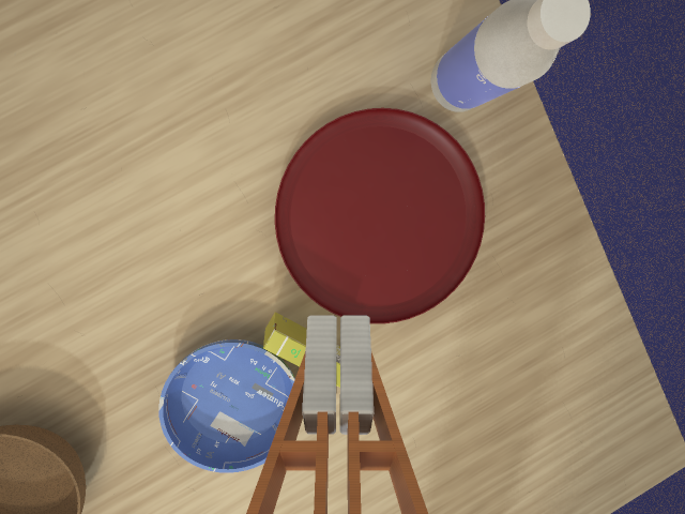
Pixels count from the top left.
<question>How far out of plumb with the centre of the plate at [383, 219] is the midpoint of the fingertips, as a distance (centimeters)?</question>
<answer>around 7.4 centimeters</answer>
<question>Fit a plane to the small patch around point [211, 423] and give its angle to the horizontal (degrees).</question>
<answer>around 0°</answer>
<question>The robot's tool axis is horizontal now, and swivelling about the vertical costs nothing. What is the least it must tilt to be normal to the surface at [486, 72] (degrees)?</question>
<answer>around 0°</answer>
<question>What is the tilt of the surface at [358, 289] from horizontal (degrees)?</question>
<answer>around 0°</answer>
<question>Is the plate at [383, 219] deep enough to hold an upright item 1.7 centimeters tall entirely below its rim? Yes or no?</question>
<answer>no</answer>
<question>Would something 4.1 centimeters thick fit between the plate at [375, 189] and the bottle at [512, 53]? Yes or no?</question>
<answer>no</answer>
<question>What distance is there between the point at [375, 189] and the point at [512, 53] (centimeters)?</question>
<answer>around 15.1 centimeters</answer>
